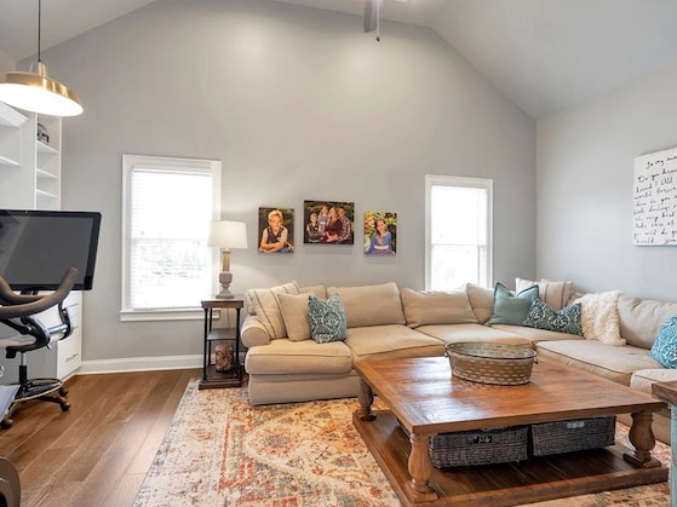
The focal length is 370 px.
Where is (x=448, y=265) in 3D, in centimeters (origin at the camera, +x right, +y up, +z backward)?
(139, -15, -468)

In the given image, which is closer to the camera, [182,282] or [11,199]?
[11,199]

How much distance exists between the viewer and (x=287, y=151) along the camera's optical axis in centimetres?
411

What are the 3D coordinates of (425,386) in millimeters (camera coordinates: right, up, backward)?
(505, -775, -2151)

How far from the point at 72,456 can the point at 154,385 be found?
1194mm

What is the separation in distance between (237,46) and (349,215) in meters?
2.21

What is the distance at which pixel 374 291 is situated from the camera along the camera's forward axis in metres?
3.97

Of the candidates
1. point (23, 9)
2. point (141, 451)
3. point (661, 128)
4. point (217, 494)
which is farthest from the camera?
point (661, 128)

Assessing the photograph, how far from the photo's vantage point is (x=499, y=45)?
425 cm

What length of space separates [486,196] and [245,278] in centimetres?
319

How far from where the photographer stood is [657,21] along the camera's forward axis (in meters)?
3.20

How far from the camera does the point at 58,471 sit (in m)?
2.02

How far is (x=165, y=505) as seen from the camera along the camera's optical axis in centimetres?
176

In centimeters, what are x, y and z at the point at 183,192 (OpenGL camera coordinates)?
(-165, 64, -388)

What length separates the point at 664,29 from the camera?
127 inches

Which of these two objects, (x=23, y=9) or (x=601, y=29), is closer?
(x=23, y=9)

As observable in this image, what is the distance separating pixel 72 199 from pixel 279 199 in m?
2.04

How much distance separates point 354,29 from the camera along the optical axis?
14.1 ft

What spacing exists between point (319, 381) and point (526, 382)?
4.98ft

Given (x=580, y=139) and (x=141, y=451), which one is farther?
(x=580, y=139)

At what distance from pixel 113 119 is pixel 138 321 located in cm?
207

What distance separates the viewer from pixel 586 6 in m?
3.41

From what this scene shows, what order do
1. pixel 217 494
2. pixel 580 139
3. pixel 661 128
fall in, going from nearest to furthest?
pixel 217 494 → pixel 661 128 → pixel 580 139
